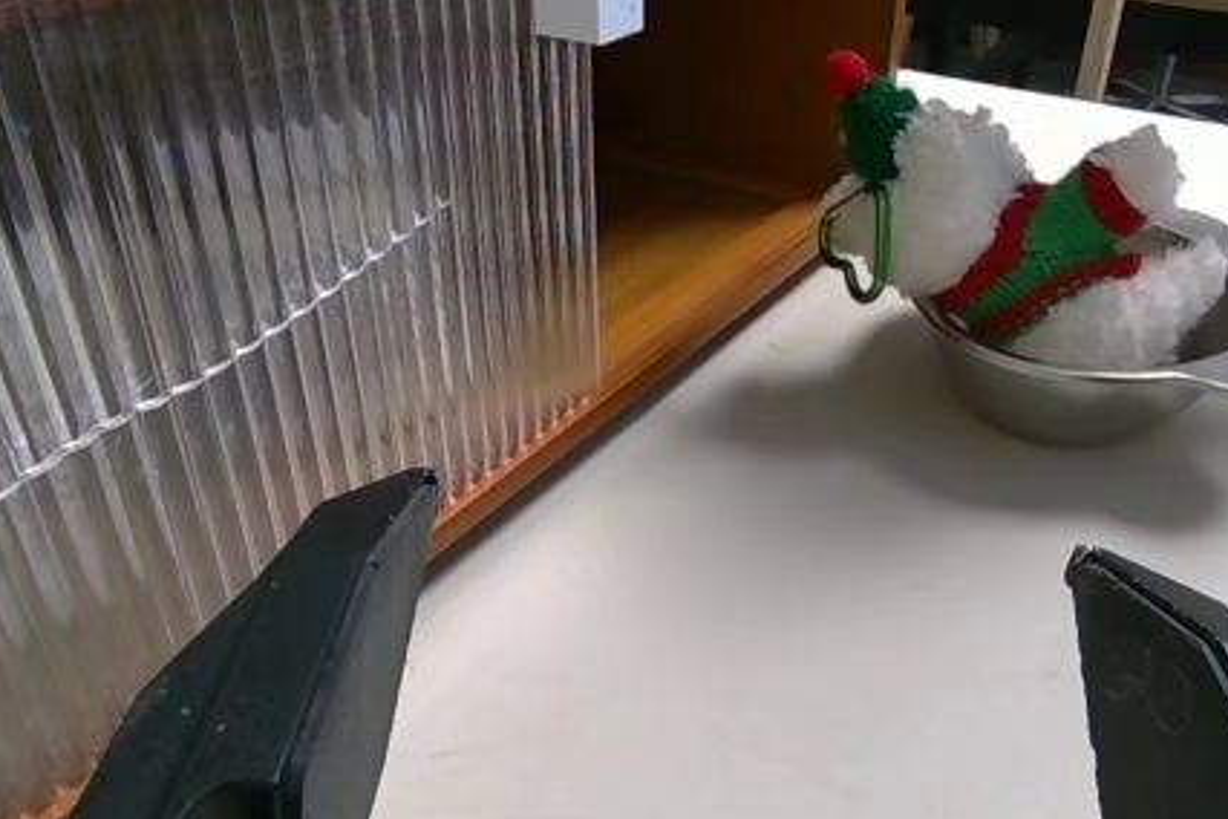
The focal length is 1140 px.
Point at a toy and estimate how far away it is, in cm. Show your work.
Pixel: (1039, 269)
Opposite edges: (843, 182), (1224, 274)
Apparent span = √((1224 − 843)² + (274 − 182)²) = 392 px
True span ≈ 12.5 cm
Distance from the camera = focal length × true span ÷ apparent span = 1140 × 12.5 ÷ 392 = 36.4 cm
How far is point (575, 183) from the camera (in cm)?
30.7
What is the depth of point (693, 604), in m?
0.310
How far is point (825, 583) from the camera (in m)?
0.317
